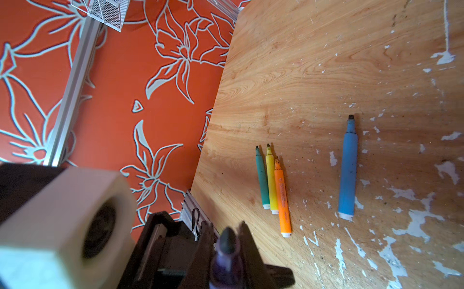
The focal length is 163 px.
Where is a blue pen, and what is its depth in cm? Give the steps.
Location: (348, 172)
Edge pixels: (345, 219), (352, 115)
Size in pixels = √((352 - 345)² + (219 - 115)²) = 104 px
Actual size ≈ 12.3 cm
Distance = focal length · actual size / size in pixels = 163 · 12.3 / 104 = 19.3 cm
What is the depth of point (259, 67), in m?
0.441
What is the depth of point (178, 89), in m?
0.624
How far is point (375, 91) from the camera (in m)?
0.205
